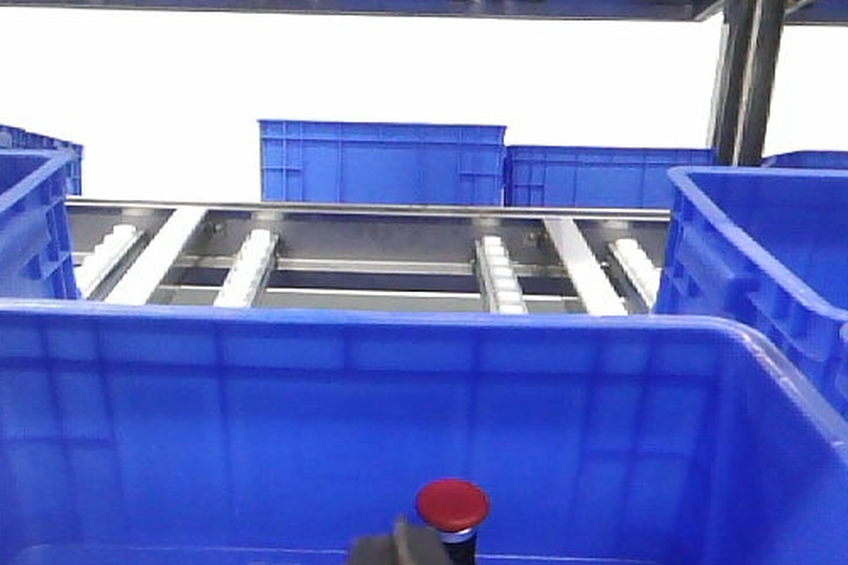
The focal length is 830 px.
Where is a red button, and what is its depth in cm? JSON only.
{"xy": [450, 504], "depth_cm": 43.6}
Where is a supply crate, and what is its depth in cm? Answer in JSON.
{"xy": [319, 162], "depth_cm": 142.9}
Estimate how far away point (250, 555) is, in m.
0.51
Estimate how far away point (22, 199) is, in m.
0.64
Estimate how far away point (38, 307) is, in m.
0.44
